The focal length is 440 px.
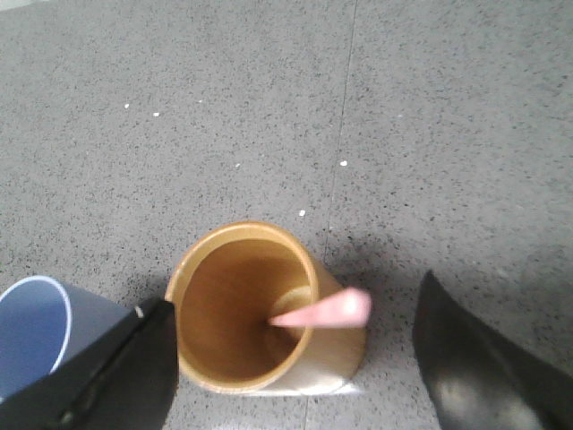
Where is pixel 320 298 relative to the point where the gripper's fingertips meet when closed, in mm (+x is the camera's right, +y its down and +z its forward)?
(14, 12, 89)

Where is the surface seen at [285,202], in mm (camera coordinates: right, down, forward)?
(1, -1, 379)

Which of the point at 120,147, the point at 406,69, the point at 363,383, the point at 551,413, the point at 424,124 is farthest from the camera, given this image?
the point at 120,147

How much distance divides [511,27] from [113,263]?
410mm

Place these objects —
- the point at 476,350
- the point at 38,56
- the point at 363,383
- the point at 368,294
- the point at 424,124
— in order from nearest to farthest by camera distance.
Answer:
1. the point at 476,350
2. the point at 363,383
3. the point at 368,294
4. the point at 424,124
5. the point at 38,56

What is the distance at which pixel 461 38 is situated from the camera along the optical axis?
1.264 ft

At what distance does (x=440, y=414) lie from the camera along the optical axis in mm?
100

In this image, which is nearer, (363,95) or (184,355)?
(184,355)

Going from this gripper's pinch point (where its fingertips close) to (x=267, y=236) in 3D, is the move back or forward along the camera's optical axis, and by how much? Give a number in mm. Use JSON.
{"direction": "forward", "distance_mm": 113}

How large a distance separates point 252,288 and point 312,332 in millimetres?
104

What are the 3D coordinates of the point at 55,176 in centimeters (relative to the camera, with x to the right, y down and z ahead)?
(-25.4, -3.1, 49.4)

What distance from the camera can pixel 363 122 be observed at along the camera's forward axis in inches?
15.17

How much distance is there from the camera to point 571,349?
27.1cm

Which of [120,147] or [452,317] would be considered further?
[120,147]

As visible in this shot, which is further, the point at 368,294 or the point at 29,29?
the point at 29,29

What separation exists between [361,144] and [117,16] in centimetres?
39.2

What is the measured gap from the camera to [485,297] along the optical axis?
0.979 feet

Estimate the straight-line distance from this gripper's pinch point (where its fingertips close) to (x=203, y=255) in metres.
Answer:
0.13

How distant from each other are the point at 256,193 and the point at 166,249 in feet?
0.32

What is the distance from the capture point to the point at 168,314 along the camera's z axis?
0.11m

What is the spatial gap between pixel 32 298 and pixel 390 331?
0.827 ft

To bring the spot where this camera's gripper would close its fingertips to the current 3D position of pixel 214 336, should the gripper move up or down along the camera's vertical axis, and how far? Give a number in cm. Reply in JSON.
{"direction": "down", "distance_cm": 4.3}

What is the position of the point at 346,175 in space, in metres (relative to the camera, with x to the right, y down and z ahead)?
(0.053, -0.025, 0.370)

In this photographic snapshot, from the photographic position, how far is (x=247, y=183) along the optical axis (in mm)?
401

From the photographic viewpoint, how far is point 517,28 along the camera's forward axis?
370mm

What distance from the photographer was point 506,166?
32.8 cm

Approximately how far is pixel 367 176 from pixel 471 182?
78 millimetres
